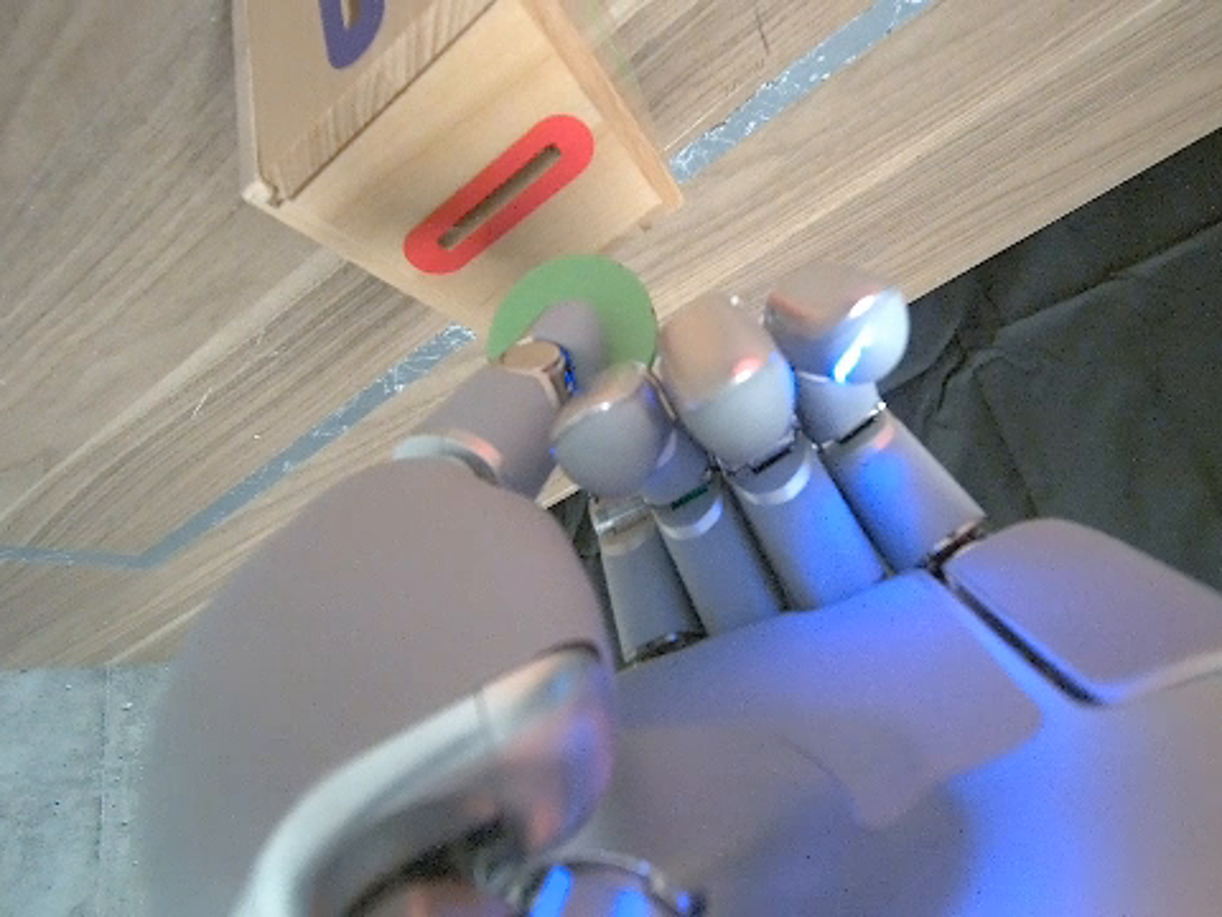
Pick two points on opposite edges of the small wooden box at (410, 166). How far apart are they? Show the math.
Physical size ≈ 10.9 cm
Edge pixels: (245, 166), (665, 166)
Size in the image = 665 - 245 = 420 px
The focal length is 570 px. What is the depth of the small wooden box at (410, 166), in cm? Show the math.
Distance = focal length · physical size / size in the image = 570 · 10.9 / 420 = 14.8 cm
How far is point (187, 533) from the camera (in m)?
0.400
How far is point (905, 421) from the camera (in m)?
0.493
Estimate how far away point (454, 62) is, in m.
0.129
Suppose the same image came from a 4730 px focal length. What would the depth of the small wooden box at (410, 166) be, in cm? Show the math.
Distance = focal length · physical size / size in the image = 4730 · 10.9 / 420 = 122.8 cm
